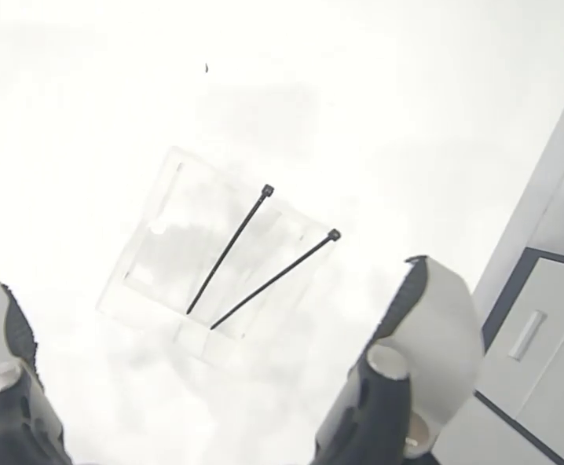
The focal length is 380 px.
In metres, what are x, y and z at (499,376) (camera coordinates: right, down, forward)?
(0.507, 0.354, 0.968)

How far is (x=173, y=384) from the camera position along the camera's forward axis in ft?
0.714

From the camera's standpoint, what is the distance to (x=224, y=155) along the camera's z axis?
0.206m

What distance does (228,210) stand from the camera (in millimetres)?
210

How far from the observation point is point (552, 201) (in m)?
1.079

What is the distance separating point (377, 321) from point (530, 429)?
0.844 metres

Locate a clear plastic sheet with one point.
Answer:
(158, 246)

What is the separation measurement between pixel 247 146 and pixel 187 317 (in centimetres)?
10.8

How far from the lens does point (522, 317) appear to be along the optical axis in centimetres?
97.9

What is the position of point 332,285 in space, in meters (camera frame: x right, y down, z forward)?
(0.029, 0.034, 0.231)

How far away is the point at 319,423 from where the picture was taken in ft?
0.797

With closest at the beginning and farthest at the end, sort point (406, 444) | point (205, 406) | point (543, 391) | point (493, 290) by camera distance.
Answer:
1. point (406, 444)
2. point (205, 406)
3. point (543, 391)
4. point (493, 290)

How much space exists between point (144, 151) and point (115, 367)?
13.8 centimetres

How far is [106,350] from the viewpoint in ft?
0.673

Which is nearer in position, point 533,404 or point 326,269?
point 326,269

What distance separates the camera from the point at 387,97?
22.0 cm

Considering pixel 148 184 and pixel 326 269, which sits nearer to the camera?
pixel 148 184

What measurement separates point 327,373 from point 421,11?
0.210 meters
